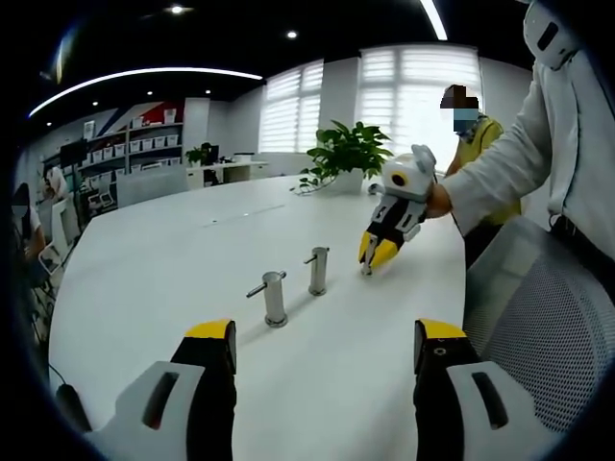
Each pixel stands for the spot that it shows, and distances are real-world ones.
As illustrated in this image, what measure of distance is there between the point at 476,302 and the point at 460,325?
0.339ft

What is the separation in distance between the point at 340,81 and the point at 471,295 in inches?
126.12

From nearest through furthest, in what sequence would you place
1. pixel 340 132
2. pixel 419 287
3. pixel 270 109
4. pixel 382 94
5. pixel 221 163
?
1. pixel 419 287
2. pixel 340 132
3. pixel 382 94
4. pixel 221 163
5. pixel 270 109

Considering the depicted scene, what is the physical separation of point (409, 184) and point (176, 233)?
513 mm

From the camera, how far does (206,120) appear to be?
13.083ft

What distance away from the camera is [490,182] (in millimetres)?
254

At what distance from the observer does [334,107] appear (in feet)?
8.53

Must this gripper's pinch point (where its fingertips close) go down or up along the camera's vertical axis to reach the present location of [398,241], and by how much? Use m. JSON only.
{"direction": "up", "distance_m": 0.048}

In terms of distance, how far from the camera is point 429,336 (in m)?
0.08

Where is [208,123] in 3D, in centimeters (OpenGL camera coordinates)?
(-297.3, 287.9, -409.7)

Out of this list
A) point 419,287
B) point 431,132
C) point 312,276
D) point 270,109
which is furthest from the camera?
point 270,109

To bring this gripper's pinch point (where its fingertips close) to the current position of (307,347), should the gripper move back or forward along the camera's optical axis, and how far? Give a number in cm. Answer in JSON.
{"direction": "forward", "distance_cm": 7.0}

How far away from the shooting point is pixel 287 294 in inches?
10.42

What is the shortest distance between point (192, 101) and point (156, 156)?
1.67 meters

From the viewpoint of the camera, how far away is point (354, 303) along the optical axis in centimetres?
25.4

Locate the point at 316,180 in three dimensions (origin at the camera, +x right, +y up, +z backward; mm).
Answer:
(-24, 225, -828)

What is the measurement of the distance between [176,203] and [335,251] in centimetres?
70.5

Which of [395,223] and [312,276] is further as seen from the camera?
[395,223]

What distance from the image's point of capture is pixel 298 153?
3319mm

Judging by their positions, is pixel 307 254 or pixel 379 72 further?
pixel 379 72

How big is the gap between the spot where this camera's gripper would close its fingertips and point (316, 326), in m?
0.11

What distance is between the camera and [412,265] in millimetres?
356

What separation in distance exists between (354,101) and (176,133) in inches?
161.44

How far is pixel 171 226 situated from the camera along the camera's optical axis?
0.45 meters

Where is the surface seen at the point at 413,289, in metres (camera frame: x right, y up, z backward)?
(0.142, -0.086, -0.285)

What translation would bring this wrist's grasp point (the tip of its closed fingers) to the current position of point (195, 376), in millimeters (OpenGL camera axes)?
(-51, 6, 65)
